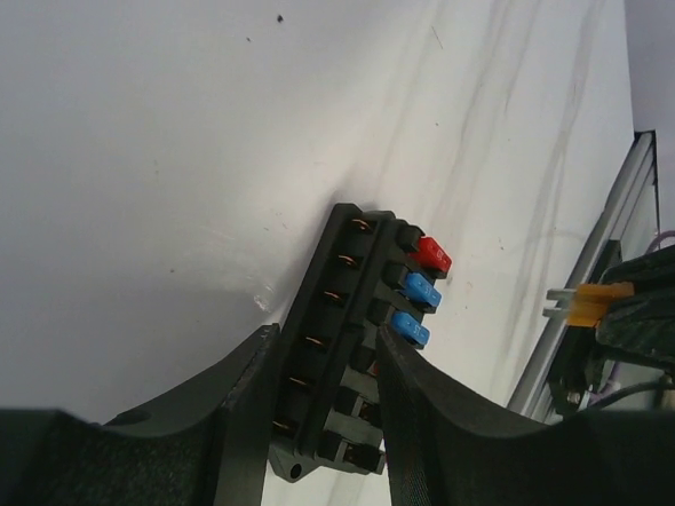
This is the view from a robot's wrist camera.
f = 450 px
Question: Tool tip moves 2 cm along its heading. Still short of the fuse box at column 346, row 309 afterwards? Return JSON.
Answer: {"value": false}

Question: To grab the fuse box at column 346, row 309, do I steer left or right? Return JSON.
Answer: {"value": "right"}

